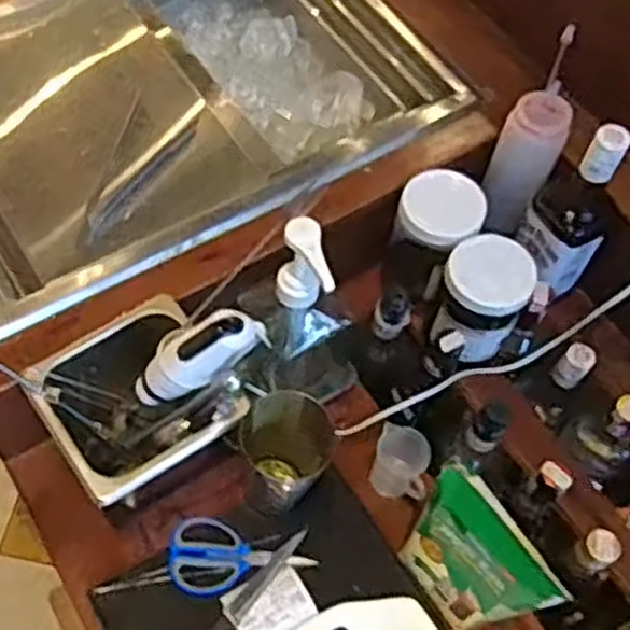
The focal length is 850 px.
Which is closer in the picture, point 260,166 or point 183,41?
point 260,166

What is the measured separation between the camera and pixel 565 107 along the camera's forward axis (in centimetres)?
92.7

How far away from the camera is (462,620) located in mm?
831

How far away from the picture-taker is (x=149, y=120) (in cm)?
100.1

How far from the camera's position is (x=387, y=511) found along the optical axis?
925mm

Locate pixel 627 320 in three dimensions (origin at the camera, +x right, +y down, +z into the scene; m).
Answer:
(0.362, 0.008, 1.035)

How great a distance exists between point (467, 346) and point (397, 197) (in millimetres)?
186

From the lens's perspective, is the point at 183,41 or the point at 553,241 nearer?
the point at 553,241

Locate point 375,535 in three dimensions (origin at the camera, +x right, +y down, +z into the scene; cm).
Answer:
(6.3, 23.4, 89.3)

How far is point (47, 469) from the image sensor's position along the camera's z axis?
2.912 feet

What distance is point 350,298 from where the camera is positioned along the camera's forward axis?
1.03m

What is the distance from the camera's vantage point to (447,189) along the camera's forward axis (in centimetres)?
92.5

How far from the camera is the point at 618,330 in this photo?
1027mm

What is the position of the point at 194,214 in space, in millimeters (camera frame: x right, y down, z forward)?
(-132, -109, 921)

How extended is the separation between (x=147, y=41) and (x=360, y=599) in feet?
2.37

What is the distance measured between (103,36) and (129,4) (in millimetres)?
75

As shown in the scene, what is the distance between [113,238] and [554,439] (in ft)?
1.89

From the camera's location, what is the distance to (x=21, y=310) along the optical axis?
2.714ft

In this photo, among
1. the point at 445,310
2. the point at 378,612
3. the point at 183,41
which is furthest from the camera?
the point at 183,41

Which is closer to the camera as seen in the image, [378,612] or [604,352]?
[378,612]

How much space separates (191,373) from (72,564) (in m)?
0.27

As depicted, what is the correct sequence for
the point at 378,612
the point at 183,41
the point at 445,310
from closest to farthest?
the point at 378,612, the point at 445,310, the point at 183,41

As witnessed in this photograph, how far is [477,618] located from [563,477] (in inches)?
6.44
